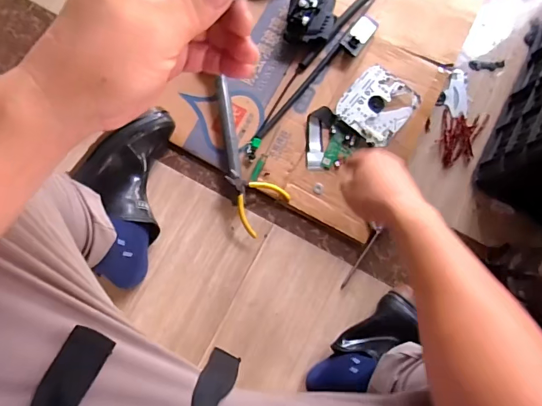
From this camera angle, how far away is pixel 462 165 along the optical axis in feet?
2.51

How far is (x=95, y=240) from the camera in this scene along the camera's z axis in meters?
0.50

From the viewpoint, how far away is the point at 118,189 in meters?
0.68

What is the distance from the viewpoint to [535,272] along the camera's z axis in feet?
2.04

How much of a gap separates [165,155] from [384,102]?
402mm

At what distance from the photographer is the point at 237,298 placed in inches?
28.19

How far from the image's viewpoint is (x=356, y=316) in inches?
28.40

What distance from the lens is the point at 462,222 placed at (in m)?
0.74

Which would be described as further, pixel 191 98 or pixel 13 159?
pixel 191 98

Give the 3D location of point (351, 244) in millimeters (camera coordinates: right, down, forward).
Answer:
(143, 75, 735)

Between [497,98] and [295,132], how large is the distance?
39.9cm

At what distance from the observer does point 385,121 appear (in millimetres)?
726

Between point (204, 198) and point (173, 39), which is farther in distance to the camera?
point (204, 198)

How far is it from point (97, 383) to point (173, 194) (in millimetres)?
456

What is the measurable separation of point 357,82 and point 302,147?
0.15 meters

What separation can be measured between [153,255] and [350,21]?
0.56m

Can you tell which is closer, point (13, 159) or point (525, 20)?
point (13, 159)

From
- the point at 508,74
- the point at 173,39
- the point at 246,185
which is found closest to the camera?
the point at 173,39

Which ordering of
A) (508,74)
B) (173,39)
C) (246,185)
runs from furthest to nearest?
(508,74) → (246,185) → (173,39)

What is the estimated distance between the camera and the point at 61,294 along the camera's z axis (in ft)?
0.98

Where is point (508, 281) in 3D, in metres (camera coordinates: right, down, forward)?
(0.401, 0.132, 0.697)

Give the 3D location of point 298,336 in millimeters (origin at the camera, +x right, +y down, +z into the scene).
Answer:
(48, 231, 713)

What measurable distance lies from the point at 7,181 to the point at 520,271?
68.7 cm
